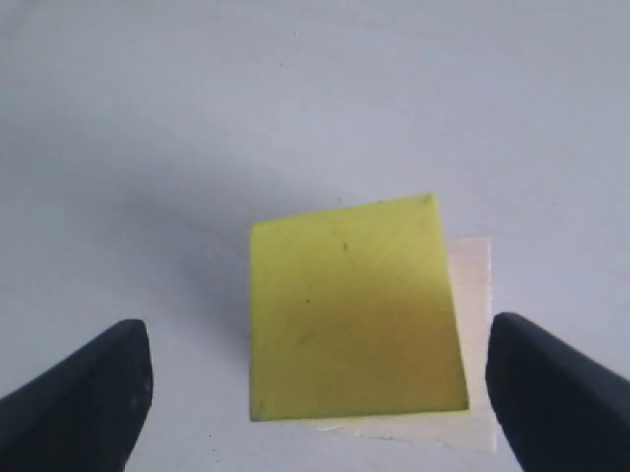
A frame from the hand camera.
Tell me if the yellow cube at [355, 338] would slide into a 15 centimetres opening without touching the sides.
yes
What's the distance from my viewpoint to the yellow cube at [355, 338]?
14.1 centimetres
